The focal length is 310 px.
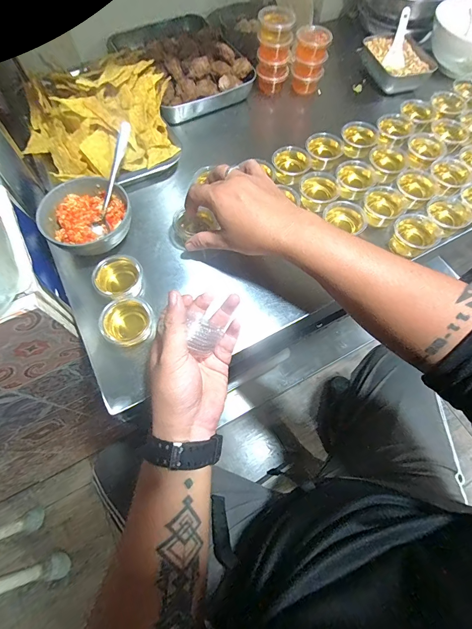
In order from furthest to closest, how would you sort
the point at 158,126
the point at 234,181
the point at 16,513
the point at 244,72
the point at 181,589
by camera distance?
1. the point at 16,513
2. the point at 244,72
3. the point at 158,126
4. the point at 234,181
5. the point at 181,589

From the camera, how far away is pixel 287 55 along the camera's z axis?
55.6 cm

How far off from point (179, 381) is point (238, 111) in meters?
0.550

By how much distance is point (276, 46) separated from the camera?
535 mm

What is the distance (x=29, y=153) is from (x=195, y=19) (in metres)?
0.467

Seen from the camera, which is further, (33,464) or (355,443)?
(355,443)

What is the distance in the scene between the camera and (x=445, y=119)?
21.07 inches

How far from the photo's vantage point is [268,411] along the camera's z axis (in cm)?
114.2

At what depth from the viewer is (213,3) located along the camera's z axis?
2.099 ft

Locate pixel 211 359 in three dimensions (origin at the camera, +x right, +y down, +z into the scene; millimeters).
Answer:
(-27, 49, 341)

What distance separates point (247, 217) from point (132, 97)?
29.5 centimetres

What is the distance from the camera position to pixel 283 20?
504 millimetres

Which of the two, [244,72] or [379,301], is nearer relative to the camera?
[379,301]

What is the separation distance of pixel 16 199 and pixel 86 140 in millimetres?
131

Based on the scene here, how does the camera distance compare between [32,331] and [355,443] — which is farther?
[355,443]

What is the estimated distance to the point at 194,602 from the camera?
0.272 meters

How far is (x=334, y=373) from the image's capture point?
123.1 centimetres

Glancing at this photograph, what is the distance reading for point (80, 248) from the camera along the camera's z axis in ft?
1.239

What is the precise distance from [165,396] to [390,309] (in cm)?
22.9

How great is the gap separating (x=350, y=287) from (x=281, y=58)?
0.488 metres

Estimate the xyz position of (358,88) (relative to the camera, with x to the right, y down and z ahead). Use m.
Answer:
(0.240, -0.443, 0.607)

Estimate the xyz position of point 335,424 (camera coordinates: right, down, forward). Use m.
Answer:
(0.369, 0.407, 1.145)

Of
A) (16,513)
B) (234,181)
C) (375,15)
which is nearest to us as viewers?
(234,181)
